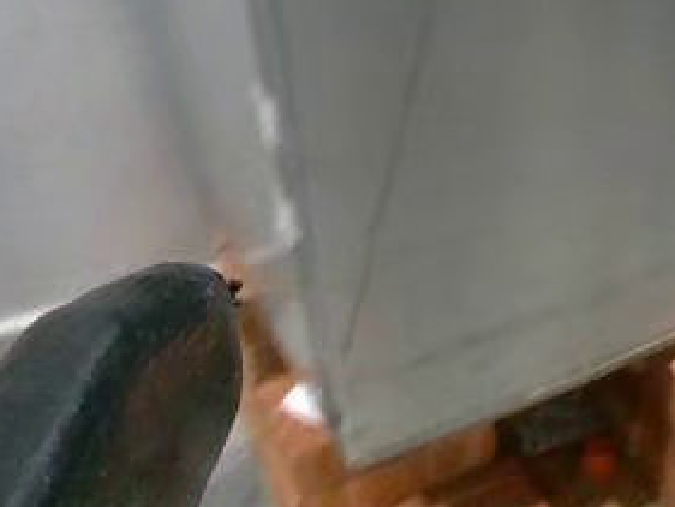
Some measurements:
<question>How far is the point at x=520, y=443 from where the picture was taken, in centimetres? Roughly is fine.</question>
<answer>102 cm.</answer>
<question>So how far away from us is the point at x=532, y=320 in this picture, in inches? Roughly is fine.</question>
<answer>30 in.</answer>
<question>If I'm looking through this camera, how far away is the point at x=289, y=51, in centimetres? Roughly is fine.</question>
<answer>55 cm.</answer>
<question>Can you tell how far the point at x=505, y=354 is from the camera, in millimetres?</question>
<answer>767 mm.</answer>
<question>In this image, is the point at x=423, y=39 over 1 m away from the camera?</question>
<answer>No.</answer>
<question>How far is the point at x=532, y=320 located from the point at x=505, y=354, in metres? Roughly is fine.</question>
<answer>0.03 m.</answer>
